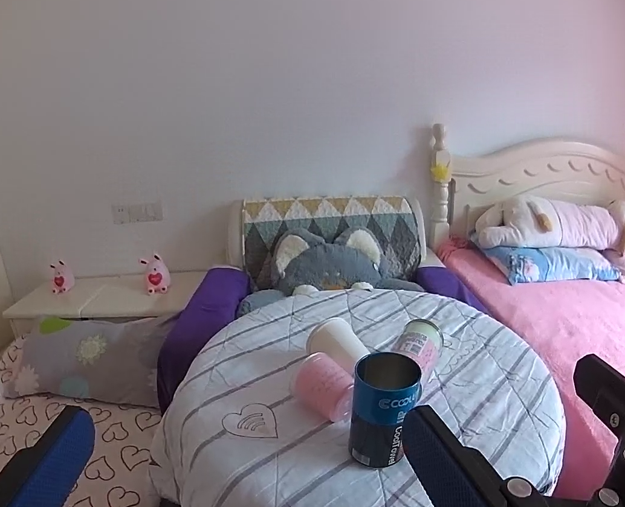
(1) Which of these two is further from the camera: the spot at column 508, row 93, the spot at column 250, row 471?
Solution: The spot at column 508, row 93
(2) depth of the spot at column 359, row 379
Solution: 0.33m
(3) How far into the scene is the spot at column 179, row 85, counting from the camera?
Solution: 1.39m
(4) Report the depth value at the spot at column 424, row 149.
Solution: 1.49m
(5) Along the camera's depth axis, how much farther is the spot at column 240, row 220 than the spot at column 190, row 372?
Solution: 0.88m
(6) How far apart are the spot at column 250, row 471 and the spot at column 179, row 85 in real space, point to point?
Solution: 1.49m
